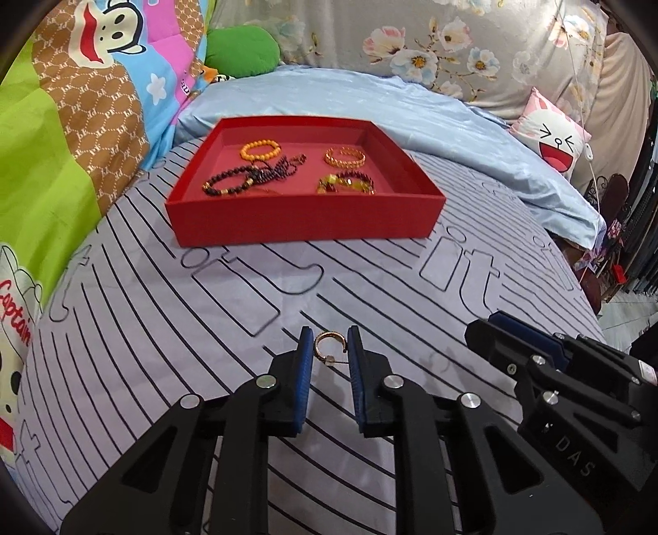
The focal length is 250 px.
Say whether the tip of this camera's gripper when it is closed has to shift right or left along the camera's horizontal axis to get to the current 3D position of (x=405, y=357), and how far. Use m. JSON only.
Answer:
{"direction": "right", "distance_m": 0.052}

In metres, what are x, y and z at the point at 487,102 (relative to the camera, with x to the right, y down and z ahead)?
(0.775, -0.803, 0.852)

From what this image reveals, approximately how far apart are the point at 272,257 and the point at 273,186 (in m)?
0.111

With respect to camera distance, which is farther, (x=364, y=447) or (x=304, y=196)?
(x=304, y=196)

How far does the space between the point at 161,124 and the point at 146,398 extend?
419 mm

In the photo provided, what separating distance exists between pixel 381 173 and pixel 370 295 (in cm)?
20.1

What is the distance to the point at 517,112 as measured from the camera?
0.801 meters

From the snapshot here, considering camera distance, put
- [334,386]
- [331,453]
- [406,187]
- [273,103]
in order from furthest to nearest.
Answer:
[273,103], [406,187], [334,386], [331,453]

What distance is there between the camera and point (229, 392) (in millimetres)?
128

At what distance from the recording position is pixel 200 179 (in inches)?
9.45

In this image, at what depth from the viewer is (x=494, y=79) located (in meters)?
0.740

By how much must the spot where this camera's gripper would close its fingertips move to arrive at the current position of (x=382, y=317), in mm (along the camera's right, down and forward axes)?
(39, 0, 44)

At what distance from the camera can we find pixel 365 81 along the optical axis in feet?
2.514

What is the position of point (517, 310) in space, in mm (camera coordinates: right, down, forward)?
(179, 40, 189)

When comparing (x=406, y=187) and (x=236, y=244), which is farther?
(x=406, y=187)

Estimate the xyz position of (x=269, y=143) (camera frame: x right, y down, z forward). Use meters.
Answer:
(-0.088, -0.186, 0.342)

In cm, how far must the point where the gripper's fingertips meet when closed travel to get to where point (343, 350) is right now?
3.3

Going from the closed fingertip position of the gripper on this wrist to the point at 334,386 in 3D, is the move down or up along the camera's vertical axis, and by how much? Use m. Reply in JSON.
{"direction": "down", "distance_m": 0.036}

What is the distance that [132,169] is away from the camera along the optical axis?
0.852ft

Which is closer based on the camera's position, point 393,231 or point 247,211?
point 247,211

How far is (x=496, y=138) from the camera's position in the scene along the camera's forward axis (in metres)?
0.606

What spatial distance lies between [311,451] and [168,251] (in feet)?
0.626

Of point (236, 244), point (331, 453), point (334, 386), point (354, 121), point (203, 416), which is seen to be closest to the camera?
point (203, 416)

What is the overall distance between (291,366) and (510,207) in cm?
41.8

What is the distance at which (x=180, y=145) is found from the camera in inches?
13.45

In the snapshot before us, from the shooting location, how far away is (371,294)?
0.612 feet

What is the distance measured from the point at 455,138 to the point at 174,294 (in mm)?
557
